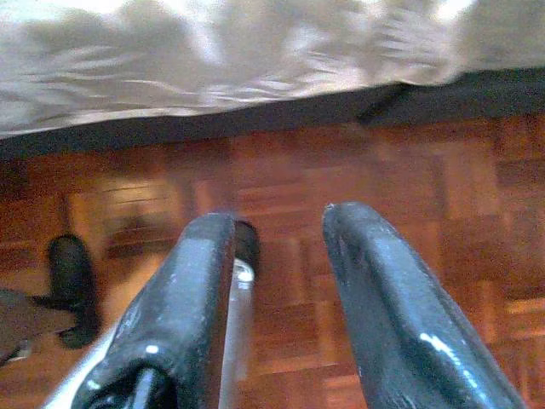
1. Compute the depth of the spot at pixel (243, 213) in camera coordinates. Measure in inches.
27.3 in
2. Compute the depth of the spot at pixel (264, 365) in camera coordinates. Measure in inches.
27.4 in
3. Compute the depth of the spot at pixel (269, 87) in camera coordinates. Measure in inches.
13.9 in
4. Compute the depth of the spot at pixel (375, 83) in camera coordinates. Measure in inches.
15.2 in
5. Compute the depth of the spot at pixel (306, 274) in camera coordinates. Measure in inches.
27.3 in
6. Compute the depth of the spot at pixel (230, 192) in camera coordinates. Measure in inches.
27.1 in
